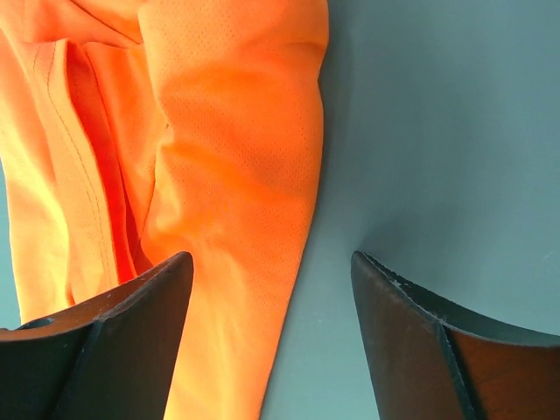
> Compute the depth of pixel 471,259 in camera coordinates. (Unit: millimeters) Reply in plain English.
The range from the camera to pixel 471,259 is 130 mm.
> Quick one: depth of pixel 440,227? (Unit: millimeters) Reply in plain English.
The range from the camera to pixel 440,227 is 132 mm.
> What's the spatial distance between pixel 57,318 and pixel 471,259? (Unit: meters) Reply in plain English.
In the real scene, pixel 57,318 and pixel 471,259 are separated by 0.135 m, point to point.
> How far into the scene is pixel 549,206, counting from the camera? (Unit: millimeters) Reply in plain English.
Pixel 549,206 is at a depth of 115 mm.
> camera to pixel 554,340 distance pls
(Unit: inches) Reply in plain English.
Pixel 554,340 has a depth from the camera of 2.4 in.
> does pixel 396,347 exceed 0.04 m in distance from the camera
Yes
